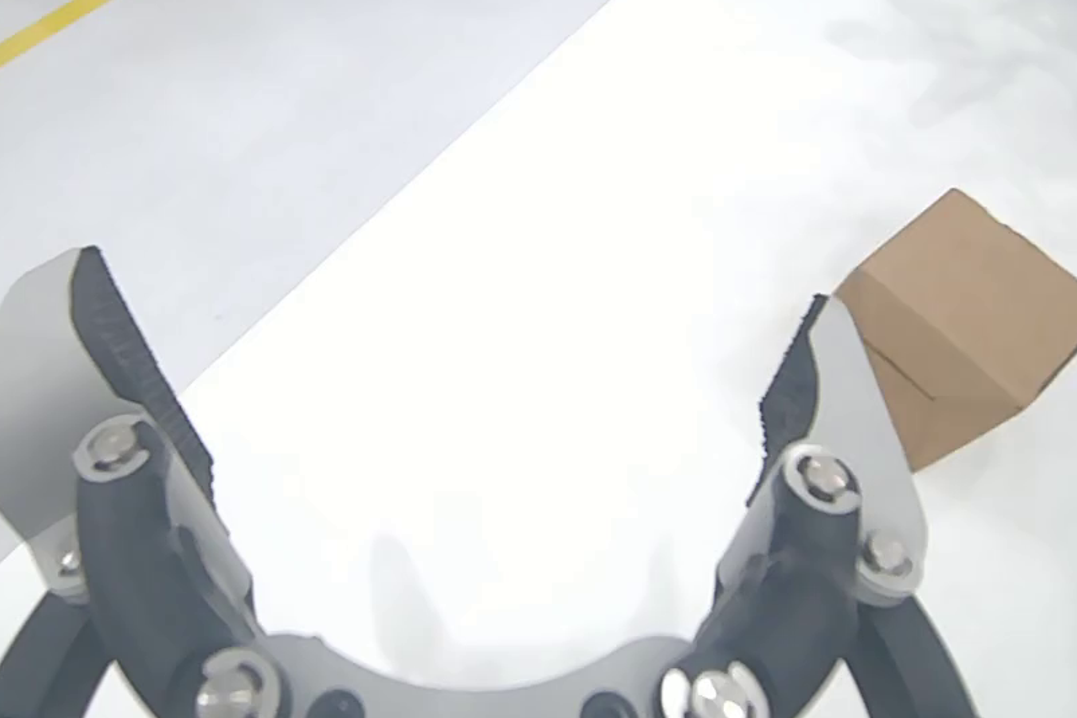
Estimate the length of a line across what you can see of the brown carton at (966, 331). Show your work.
Physical size ≈ 8.3 cm
Endpoints: (890, 239), (1027, 404)
Apparent size = √((1027 - 890)² + (404 - 239)²) = 214 px
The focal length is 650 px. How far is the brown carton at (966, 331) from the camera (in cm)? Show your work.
Distance from the camera = focal length × physical size / apparent size = 650 × 8.3 / 214 = 25.2 cm
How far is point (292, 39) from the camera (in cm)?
150.6
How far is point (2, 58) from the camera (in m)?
1.515
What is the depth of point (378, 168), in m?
1.262
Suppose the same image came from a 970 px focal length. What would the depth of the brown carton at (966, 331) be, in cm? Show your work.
Distance from the camera = focal length × physical size / apparent size = 970 × 8.3 / 214 = 37.6 cm
